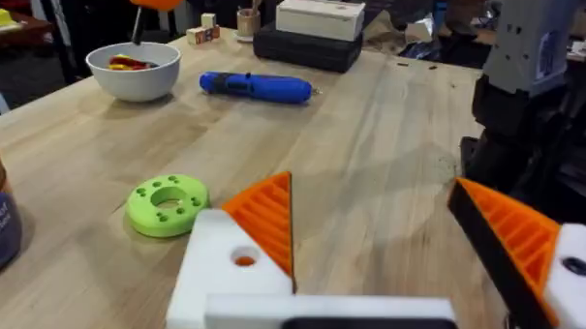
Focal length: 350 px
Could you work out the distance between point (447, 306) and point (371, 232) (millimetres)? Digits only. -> 294
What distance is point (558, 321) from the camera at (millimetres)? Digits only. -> 123
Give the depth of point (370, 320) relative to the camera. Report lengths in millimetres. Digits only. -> 98
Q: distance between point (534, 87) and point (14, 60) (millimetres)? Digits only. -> 3973
